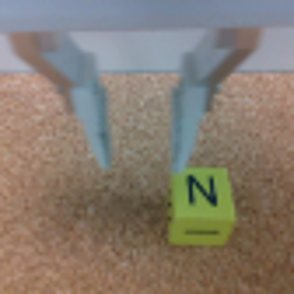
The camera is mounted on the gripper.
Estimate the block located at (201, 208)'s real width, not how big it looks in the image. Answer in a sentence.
I'd put it at 0.036 metres.
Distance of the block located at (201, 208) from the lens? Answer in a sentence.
Its depth is about 0.207 metres.
